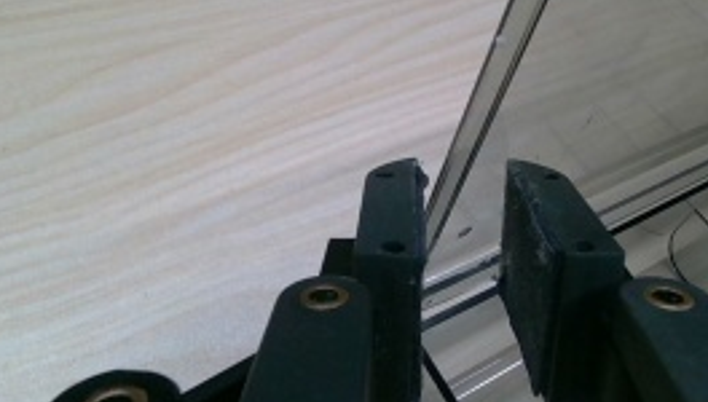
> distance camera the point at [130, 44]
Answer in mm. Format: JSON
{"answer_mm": 228}
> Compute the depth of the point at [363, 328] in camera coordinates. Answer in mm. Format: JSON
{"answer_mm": 69}
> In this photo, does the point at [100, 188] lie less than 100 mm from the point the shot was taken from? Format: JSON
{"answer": false}
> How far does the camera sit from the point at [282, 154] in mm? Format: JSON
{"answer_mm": 208}
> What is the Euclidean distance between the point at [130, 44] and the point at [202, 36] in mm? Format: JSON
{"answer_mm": 26}
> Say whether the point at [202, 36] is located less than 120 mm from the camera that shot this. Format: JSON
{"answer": false}
